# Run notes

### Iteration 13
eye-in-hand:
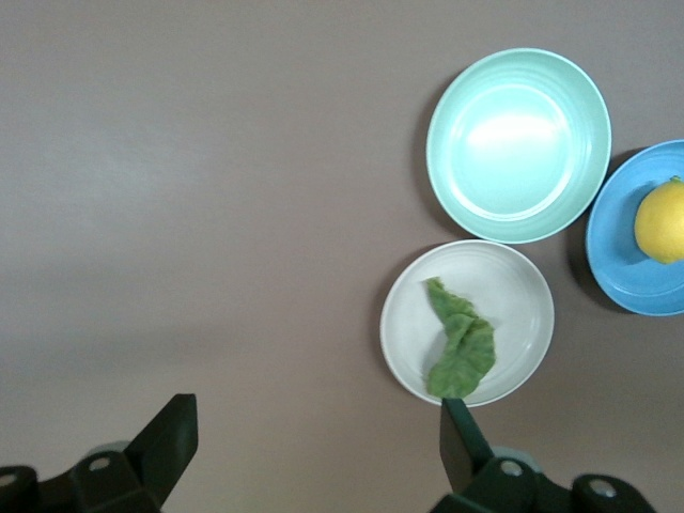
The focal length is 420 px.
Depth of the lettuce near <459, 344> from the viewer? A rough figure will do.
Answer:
47 cm

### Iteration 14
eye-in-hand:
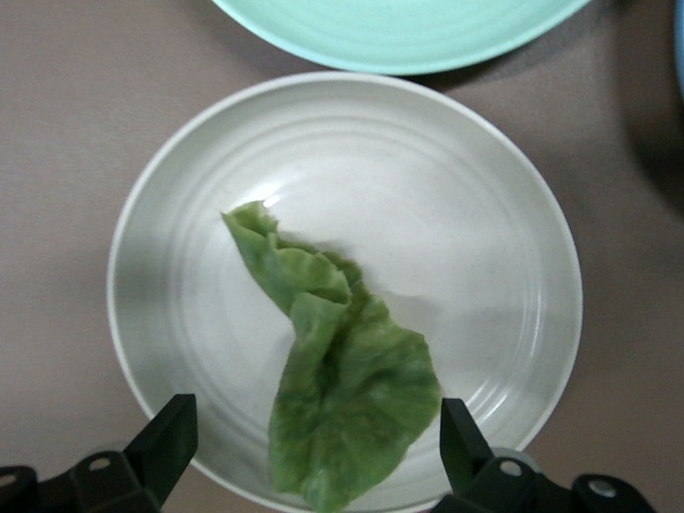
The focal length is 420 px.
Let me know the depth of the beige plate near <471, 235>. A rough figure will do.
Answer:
18 cm
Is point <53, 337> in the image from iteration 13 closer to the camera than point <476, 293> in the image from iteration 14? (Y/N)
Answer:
N
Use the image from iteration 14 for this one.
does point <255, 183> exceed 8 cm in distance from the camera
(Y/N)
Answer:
Y
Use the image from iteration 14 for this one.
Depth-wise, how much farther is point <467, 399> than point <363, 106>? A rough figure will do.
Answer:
3 cm
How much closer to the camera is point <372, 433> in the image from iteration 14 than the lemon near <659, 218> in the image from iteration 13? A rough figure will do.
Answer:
24 cm
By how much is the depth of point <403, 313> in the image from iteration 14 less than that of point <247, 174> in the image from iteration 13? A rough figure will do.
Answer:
25 cm
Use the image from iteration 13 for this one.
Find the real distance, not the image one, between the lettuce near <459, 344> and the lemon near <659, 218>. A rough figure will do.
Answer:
25 cm
